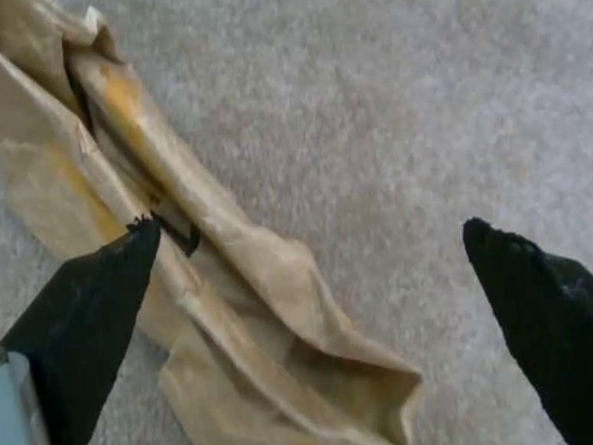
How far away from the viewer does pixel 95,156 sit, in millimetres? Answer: It's roughly 125 mm from the lens.
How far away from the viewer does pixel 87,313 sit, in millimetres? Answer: It's roughly 78 mm from the lens.
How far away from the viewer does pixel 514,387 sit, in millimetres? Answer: It's roughly 200 mm from the lens.
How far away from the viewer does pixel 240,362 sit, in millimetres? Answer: It's roughly 126 mm from the lens.
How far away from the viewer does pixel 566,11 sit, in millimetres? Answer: It's roughly 287 mm from the lens.
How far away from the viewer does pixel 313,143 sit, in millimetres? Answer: It's roughly 202 mm from the lens.
